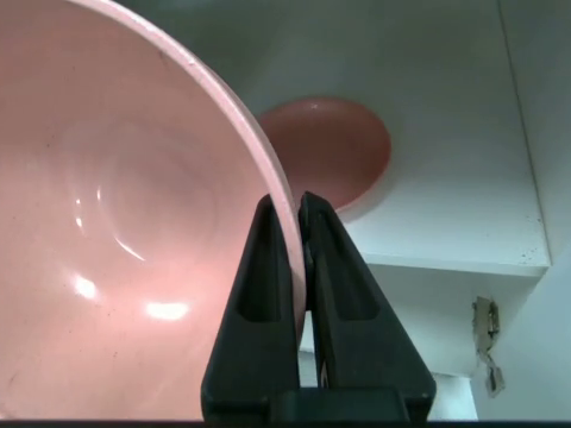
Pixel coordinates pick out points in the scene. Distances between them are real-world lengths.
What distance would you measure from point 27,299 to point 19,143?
6.4 centimetres

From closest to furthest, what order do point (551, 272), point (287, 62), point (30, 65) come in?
point (30, 65) → point (551, 272) → point (287, 62)

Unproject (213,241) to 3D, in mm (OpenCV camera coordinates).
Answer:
(-29, 11, 153)

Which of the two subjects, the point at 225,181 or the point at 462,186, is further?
the point at 462,186

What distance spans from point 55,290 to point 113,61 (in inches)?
3.95

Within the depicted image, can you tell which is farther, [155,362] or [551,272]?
[551,272]

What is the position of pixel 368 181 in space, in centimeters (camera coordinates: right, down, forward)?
(7.2, -2.9, 34.9)

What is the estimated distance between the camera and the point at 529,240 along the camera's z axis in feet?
1.001

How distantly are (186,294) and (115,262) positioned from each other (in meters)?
0.036

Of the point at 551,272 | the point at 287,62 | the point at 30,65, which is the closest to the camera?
the point at 30,65

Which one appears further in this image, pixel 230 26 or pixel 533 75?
pixel 230 26

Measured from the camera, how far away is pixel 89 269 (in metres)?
0.166

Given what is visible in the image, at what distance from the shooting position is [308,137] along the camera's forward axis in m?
0.411

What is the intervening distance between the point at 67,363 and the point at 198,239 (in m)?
0.072

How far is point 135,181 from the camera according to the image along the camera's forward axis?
157 mm

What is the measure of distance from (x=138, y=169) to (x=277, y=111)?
0.994ft

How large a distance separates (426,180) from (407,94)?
0.388 ft

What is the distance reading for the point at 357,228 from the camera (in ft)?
1.139

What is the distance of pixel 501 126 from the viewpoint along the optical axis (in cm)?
36.9

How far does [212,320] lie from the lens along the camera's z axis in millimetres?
152

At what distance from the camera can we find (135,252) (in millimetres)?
167

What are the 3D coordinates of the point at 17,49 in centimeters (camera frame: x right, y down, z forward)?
(-8.6, -5.3, 12.0)

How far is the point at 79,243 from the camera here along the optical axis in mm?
165
